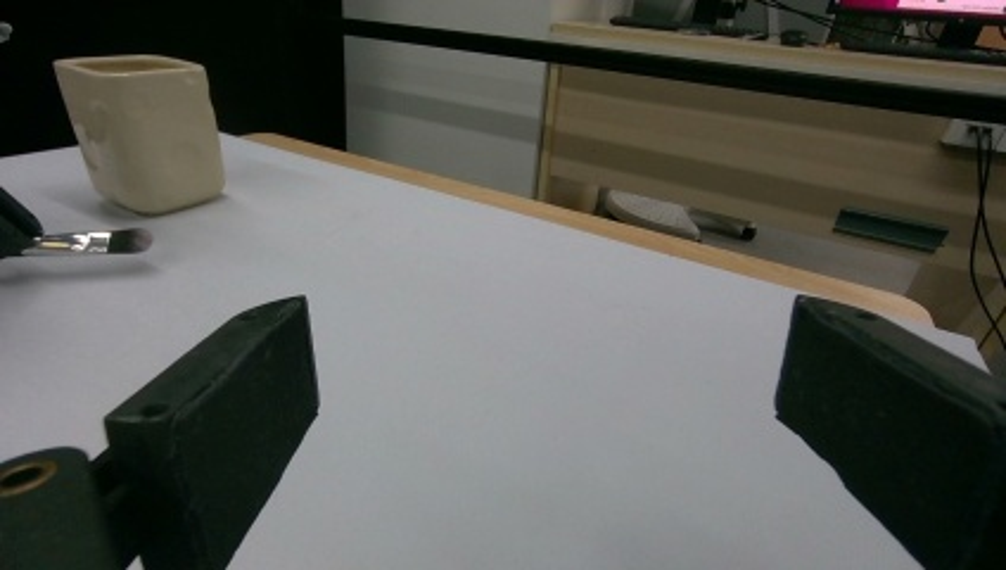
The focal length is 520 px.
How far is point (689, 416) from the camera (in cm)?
24.9
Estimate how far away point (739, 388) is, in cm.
27.2
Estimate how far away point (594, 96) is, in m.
1.40
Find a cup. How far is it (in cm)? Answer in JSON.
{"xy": [134, 96], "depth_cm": 36.3}
